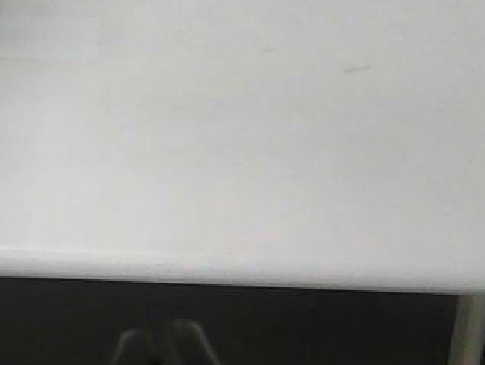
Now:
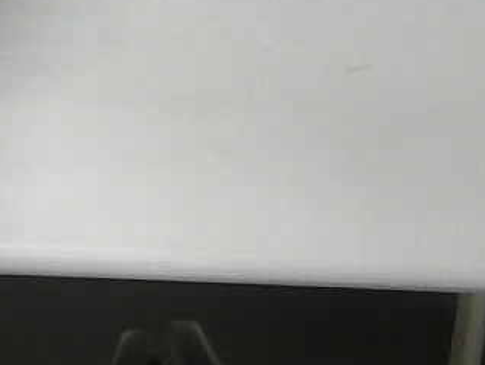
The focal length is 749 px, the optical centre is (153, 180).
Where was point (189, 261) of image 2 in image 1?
[189, 263]
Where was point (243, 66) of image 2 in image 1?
[242, 67]
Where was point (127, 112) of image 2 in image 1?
[126, 113]
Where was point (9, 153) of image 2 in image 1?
[8, 154]
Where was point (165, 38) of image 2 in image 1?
[164, 39]
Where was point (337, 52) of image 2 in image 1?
[337, 53]
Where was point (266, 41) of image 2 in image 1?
[265, 42]
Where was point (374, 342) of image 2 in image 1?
[374, 343]
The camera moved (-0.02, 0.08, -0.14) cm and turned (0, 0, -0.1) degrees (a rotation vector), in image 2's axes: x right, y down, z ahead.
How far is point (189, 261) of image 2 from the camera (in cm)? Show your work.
In image 1: (189, 263)
Lens distortion: small
Corrected for the turn = (189, 263) rotated by (0, 0, 0.1) degrees = (189, 263)
Shift in y = 263 - 261 = 2 px, too small to triangulate
Estimated depth ≈ 37.2 cm
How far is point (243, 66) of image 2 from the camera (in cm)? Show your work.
In image 1: (242, 67)
Lens distortion: small
Corrected for the turn = (242, 67) rotated by (0, 0, 0.1) degrees = (242, 67)
Shift in x = 242 - 243 = -1 px, too small to triangulate
Estimated depth ≈ 42.6 cm
